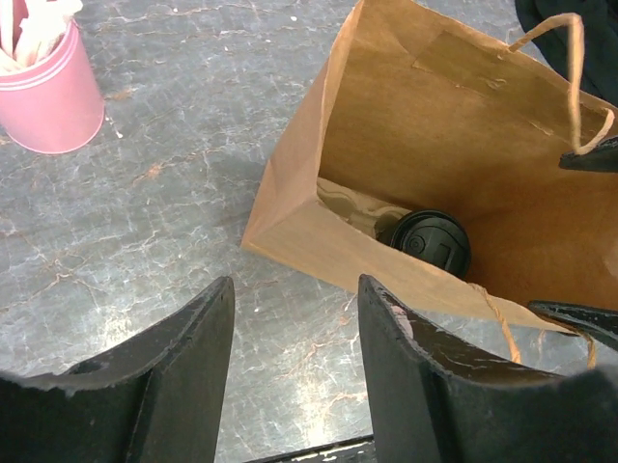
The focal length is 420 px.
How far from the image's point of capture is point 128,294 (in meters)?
0.446

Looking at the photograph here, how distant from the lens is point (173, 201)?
0.480 m

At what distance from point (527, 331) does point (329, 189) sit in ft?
1.144

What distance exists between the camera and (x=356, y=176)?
46.8 centimetres

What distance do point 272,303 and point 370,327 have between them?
1.235ft

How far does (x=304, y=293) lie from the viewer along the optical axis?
503 mm

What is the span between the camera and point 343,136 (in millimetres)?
393

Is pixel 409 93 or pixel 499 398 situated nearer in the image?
pixel 499 398

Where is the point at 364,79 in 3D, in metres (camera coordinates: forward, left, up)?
(0.308, -0.041, 0.112)

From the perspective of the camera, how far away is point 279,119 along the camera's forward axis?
541 mm

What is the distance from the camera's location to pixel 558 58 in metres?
0.695

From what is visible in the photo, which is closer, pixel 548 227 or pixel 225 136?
pixel 548 227

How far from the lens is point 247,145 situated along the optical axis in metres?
0.520

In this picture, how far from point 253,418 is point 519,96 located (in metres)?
0.400

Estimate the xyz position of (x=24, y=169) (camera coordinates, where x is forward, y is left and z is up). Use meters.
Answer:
(0.441, 0.307, 0.067)

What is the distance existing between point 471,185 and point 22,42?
1.336ft

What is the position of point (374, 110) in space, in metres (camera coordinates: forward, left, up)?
(0.346, -0.053, 0.100)

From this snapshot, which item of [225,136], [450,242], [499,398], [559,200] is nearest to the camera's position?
[499,398]

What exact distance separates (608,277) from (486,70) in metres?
0.165

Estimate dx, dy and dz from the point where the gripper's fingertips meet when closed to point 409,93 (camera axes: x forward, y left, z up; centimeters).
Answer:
(16.6, -8.1, 12.3)

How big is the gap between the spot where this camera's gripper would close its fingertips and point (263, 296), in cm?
34.7

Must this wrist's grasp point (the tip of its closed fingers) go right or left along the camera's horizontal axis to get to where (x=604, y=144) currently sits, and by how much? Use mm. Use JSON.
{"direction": "right", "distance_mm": 167}

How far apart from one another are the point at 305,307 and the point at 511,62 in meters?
0.335

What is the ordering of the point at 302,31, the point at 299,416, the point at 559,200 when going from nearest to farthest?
the point at 559,200
the point at 299,416
the point at 302,31

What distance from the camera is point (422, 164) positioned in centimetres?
40.9

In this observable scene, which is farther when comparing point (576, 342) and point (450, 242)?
point (576, 342)

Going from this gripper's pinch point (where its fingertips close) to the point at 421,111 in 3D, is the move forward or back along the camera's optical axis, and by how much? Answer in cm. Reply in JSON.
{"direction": "forward", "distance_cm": 18.3}
